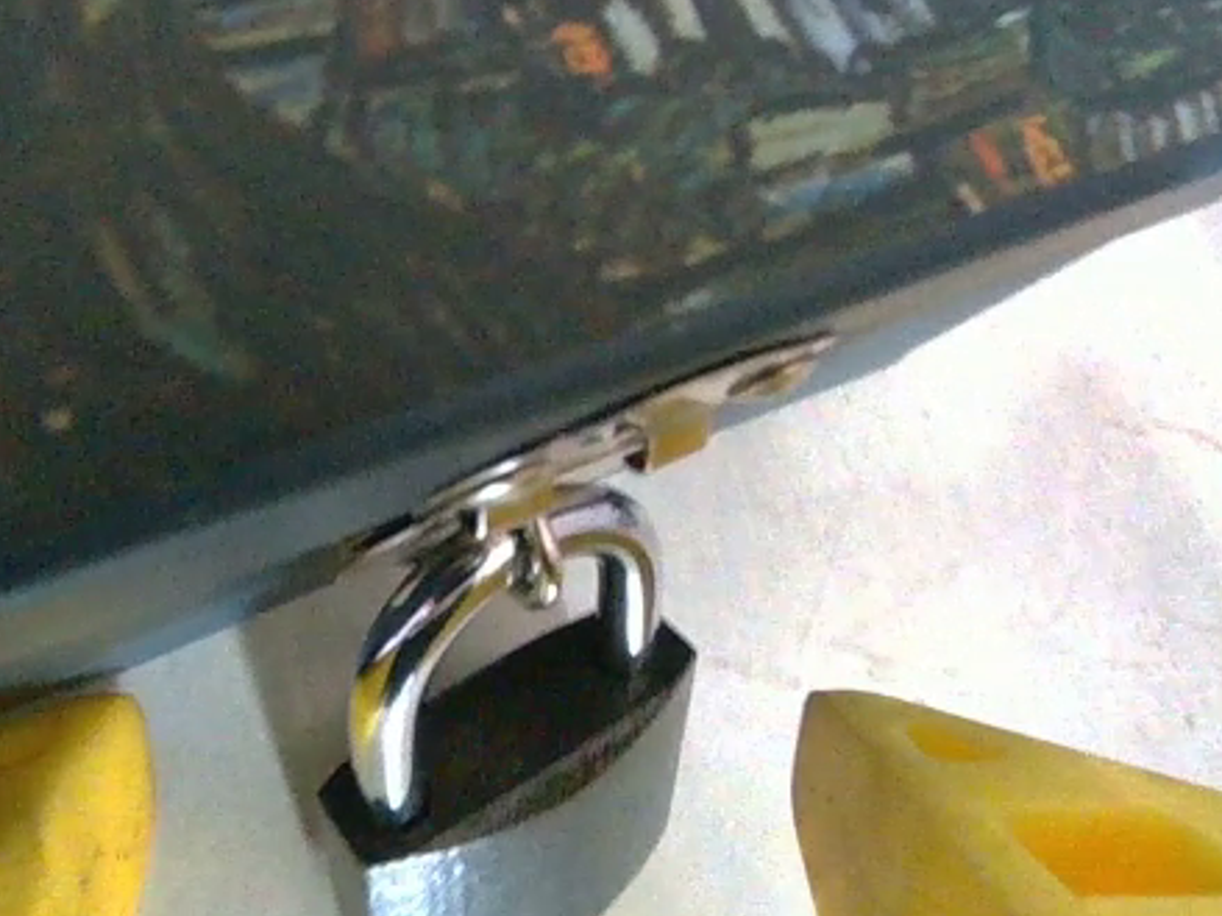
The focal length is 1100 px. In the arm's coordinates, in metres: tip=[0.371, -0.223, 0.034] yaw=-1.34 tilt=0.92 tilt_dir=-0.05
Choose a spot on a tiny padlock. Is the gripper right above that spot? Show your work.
Tiny padlock: at (508, 772)
Where the gripper would land: (472, 756)
Offset right in the picture ~ 0.002 m
Offset up in the picture ~ -0.001 m
Picture right, in the arm's axes = (cos(yaw), sin(yaw)) = (cos(-1.34), sin(-1.34)) = (0.229, -0.973)
Picture up, in the arm's axes = (-sin(yaw), cos(yaw)) = (0.973, 0.229)
Move = offset right * picture right + offset up * picture up = 0.002 * (0.229, -0.973) + (-0.001) * (0.973, 0.229) = (-0.001, -0.002) m
Goal = tip + move = (0.371, -0.223) + (-0.001, -0.002) = (0.370, -0.225) m
Distance to move = sqrt((-0.001)**2 + (-0.002)**2) = 0.002 m
Lined up (within 0.02 m)? 0.002 < 0.02, so yes
